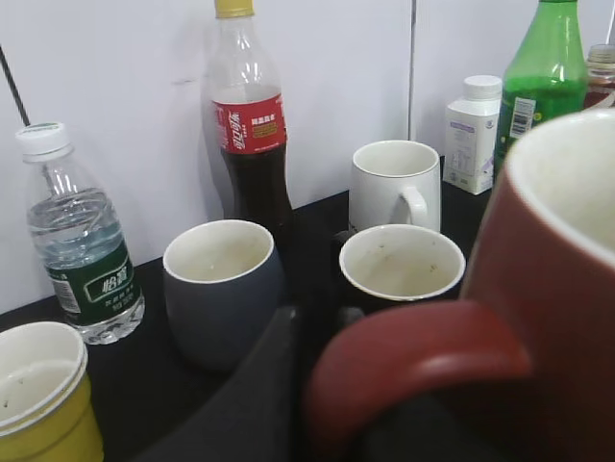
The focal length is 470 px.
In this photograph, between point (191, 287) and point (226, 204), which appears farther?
point (226, 204)

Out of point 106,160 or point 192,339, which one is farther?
point 106,160

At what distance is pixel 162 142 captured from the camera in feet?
1.41

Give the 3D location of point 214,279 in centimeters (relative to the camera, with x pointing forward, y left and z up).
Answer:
(36.3, 7.2, -5.0)

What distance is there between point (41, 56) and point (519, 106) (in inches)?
14.34

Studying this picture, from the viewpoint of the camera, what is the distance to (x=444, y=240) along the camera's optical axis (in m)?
0.32

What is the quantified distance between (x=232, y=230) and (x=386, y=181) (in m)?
0.14

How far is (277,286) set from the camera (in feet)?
1.09

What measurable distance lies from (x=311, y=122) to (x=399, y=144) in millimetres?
96

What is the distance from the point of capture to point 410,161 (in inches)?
18.02

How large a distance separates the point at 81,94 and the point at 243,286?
0.21 meters

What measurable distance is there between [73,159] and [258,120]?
140 millimetres

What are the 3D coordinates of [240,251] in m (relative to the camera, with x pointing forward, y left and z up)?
(0.363, 0.052, -0.028)

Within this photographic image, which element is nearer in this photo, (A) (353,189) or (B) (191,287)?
(B) (191,287)

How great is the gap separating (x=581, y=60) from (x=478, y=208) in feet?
0.62

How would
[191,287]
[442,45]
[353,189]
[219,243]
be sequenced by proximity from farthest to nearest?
[442,45]
[353,189]
[219,243]
[191,287]

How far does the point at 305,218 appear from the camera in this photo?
50.7 centimetres

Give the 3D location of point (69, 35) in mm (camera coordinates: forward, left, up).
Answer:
(361, 180, 136)

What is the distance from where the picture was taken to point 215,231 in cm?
36.0

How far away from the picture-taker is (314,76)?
1.567ft

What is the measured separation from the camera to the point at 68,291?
13.49 inches

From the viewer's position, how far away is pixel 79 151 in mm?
396

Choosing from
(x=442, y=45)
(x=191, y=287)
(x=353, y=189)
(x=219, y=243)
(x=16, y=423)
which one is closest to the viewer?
(x=16, y=423)
